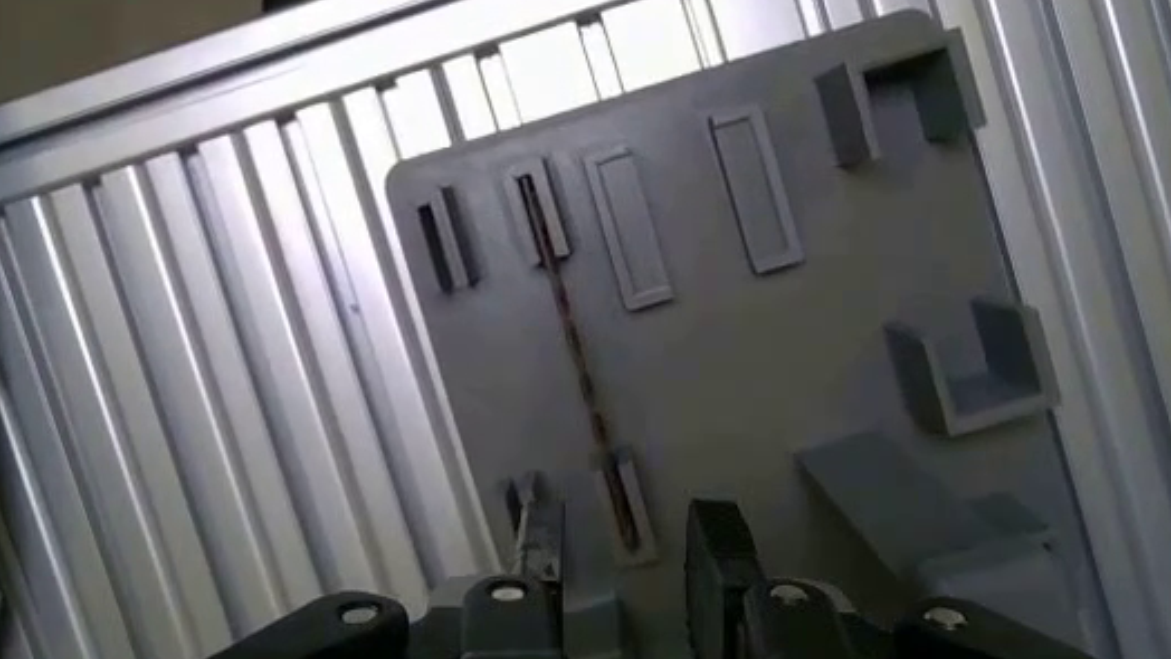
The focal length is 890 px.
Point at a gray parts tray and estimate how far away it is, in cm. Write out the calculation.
Pixel: (767, 242)
Opposite edges: (468, 453), (1014, 300)
Apparent span = sqrt((1014 - 468)**2 + (453 - 300)**2) = 567 px
Physical span ~ 20.1 cm
Depth = focal length * physical span / apparent span = 890 * 20.1 / 567 = 31.6 cm
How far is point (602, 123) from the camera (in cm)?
31.6
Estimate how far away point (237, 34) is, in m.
0.328
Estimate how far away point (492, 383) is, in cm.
32.6
